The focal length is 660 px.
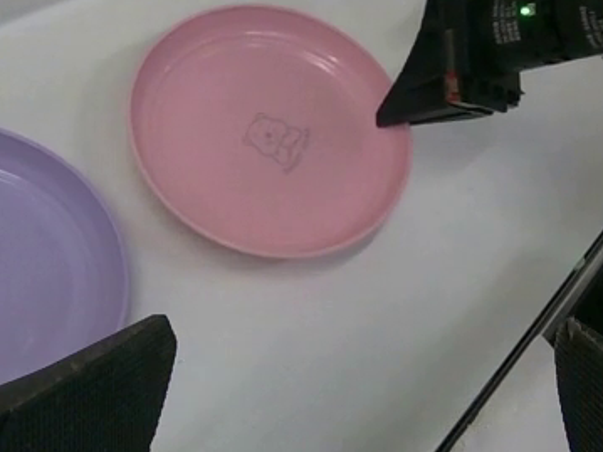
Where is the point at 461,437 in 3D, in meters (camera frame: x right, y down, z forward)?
(0.115, 0.152, 0.459)

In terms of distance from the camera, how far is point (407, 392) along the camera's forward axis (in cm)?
46.6

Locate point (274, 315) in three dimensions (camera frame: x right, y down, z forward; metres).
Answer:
(-0.017, 0.062, 0.459)

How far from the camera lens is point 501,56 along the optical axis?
418 millimetres

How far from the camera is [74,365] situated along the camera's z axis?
115 mm

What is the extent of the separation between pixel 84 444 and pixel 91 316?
322 millimetres

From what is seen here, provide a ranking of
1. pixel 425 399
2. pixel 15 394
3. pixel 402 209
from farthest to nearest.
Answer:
pixel 402 209 > pixel 425 399 > pixel 15 394

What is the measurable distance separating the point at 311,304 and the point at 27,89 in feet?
0.786

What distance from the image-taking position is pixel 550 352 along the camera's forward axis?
51.8cm

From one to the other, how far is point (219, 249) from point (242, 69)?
0.159 metres

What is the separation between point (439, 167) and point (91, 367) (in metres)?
0.487

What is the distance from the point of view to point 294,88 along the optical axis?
0.551 metres

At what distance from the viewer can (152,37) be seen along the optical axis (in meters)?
0.524

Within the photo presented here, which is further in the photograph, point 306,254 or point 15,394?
point 306,254

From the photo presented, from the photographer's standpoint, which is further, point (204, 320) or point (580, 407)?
point (204, 320)

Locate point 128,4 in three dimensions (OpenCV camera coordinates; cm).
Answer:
(-13.0, -16.9, 53.0)

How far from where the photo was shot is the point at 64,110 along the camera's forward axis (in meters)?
0.473

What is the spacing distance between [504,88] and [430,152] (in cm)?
13.2

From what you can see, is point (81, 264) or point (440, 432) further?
point (440, 432)

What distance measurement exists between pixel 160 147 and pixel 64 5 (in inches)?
5.05

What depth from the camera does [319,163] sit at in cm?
52.6

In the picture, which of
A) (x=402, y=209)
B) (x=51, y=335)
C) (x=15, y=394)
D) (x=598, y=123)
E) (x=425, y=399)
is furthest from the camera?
(x=598, y=123)

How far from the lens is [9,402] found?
0.324ft
